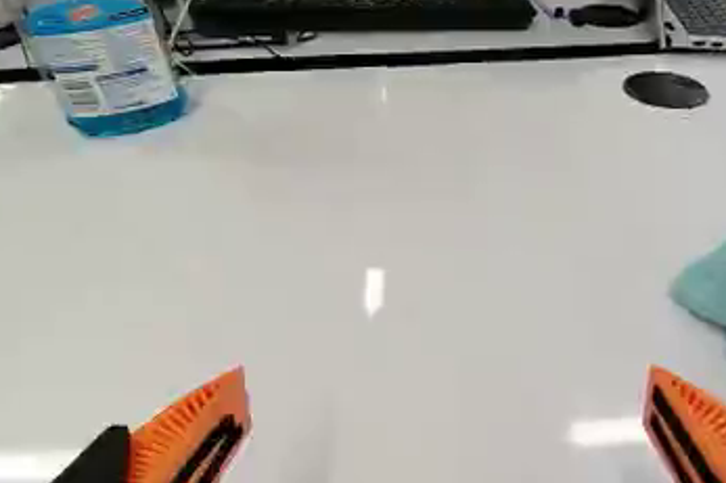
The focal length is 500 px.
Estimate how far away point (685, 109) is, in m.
0.519
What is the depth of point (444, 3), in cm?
66.3
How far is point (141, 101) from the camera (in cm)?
47.4
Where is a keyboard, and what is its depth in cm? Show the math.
Position in the image: (237, 9)
Edge pixels: (191, 12), (530, 4)
Size in the image = sqrt((530 - 191)^2 + (12 - 4)^2) = 339 px
Actual size: about 44.3 cm
Depth = focal length * actual size / size in the image = 500 * 44.3 / 339 = 65.3 cm
